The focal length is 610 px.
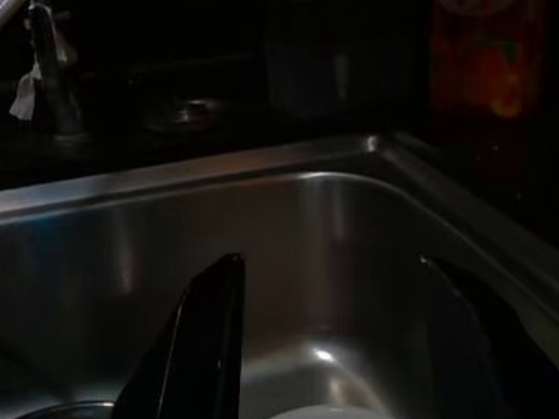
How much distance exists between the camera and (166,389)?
7.4cm

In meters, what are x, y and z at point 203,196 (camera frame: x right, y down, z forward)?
(-0.060, -0.011, 0.469)

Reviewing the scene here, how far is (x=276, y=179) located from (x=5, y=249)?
0.698 ft

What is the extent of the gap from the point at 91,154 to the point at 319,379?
0.847 feet

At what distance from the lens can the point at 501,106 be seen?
0.456 metres

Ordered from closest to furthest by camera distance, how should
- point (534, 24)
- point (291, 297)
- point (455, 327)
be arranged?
point (455, 327) → point (534, 24) → point (291, 297)

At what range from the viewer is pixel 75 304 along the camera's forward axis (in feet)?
1.523

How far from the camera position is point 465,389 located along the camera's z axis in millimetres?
88

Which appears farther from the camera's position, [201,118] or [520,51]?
[201,118]

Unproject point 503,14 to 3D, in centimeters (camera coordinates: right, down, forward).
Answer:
(16.4, -14.4, 42.8)

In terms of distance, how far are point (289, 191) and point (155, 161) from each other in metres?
0.111

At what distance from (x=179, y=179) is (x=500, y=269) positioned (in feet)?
0.830

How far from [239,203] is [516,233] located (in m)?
0.216

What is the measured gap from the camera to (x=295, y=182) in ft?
1.585

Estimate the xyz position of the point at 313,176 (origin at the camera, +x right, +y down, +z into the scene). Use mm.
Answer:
(28, -27, 485)

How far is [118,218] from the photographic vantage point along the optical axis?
45.8 cm

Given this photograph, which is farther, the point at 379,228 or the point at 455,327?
the point at 379,228

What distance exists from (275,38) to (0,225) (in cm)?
26.9

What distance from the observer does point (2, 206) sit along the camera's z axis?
1.475ft

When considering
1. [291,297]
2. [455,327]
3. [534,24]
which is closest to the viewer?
[455,327]

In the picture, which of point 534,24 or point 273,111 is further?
point 273,111

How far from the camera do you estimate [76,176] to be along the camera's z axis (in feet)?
1.534

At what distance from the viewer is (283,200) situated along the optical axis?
0.482 meters
